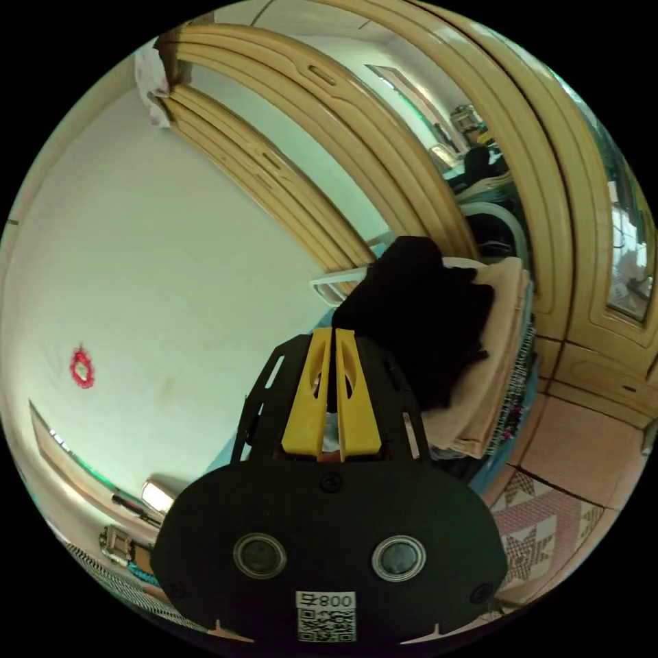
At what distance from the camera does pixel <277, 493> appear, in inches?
1.6
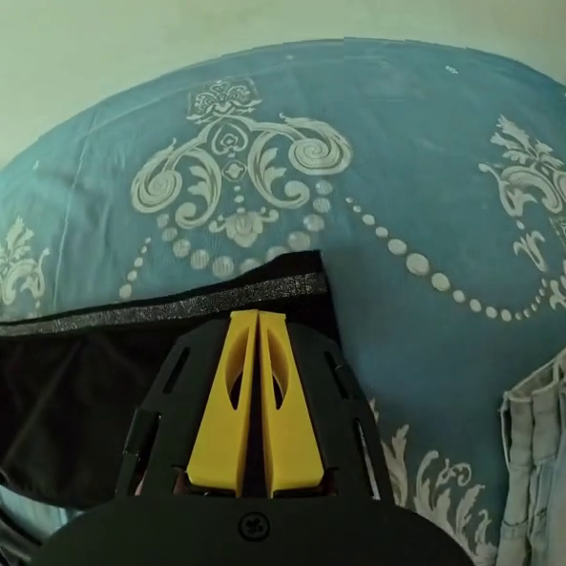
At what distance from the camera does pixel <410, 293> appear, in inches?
8.2
